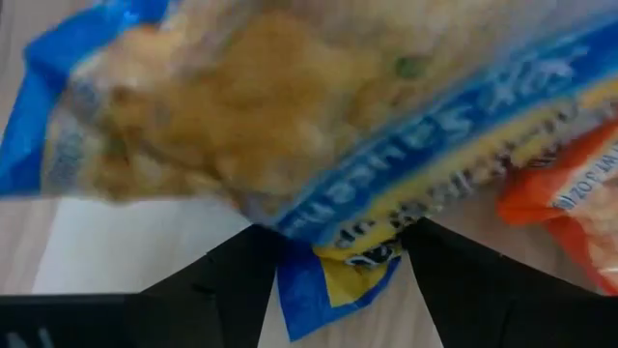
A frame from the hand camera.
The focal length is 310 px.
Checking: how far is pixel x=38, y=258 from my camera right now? About 0.11 m.
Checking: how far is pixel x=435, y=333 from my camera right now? About 0.11 m.
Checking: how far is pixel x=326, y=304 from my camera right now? About 0.09 m.
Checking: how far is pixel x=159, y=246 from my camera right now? About 0.11 m.
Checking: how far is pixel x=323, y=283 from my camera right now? About 0.09 m.
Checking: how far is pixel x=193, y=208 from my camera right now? About 0.11 m.
